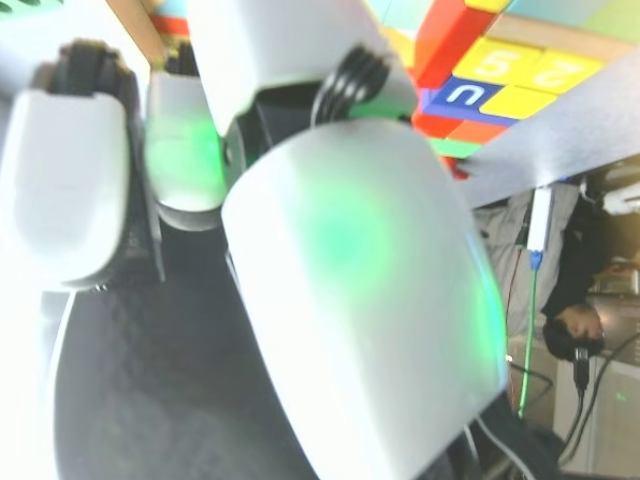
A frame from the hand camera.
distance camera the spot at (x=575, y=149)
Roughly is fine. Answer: around 357 mm
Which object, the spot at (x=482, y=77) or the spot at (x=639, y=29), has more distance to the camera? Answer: the spot at (x=482, y=77)
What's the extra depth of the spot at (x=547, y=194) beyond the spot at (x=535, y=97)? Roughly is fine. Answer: around 303 mm
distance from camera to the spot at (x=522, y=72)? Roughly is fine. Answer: around 174 mm
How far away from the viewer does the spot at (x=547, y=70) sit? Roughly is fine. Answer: around 170 mm
